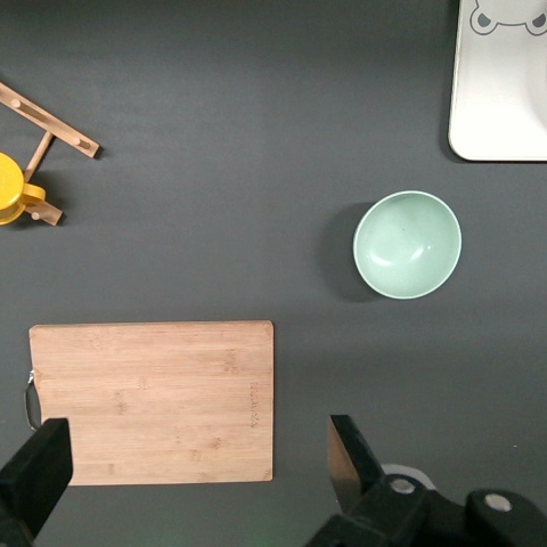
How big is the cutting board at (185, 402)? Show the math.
Physical size ≈ 32.3 cm
Edge pixels: (41, 405), (272, 401)
Size in the image = sqrt((272 - 41)^2 + (405 - 401)^2) = 231 px
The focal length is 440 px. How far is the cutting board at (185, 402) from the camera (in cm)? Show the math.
Depth = focal length * physical size / size in the image = 440 * 32.3 / 231 = 61.5 cm
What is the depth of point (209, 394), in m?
0.61
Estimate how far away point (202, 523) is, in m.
0.67
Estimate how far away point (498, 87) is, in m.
0.56
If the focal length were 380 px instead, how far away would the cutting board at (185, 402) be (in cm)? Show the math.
Depth = focal length * physical size / size in the image = 380 * 32.3 / 231 = 53.1 cm
